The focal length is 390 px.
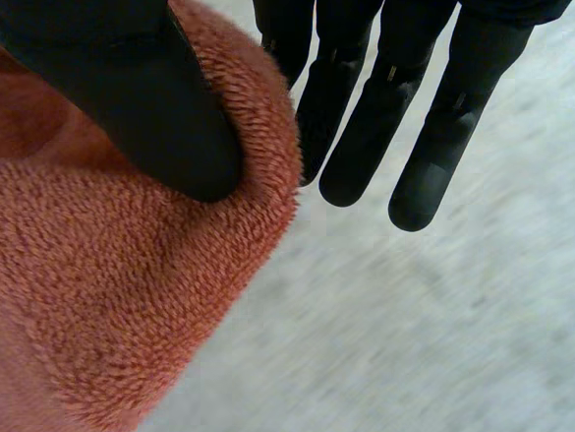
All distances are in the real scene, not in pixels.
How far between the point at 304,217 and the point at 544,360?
0.349 meters

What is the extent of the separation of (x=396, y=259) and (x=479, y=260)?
0.364ft

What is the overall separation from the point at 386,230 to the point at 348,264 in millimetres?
69

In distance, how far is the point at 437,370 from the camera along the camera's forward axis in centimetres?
46.9

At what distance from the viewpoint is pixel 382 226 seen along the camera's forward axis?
1.682 ft

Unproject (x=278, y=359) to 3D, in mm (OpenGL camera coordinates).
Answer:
(-10, -172, -462)

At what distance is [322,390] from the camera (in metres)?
0.456

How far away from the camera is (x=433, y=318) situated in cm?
48.4

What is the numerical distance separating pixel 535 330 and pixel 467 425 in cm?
14.8

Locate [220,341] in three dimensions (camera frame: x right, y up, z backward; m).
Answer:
(-0.080, -0.151, -0.466)

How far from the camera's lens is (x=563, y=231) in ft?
1.701

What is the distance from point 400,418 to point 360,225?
0.779ft

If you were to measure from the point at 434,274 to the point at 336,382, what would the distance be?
0.185 meters

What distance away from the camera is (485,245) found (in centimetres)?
51.1

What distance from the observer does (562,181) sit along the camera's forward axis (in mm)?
536

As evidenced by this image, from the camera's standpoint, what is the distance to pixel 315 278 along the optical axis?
1.613 ft

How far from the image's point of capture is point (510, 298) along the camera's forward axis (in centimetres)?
49.4

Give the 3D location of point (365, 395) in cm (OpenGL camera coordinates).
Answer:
(9.3, -21.3, -45.8)
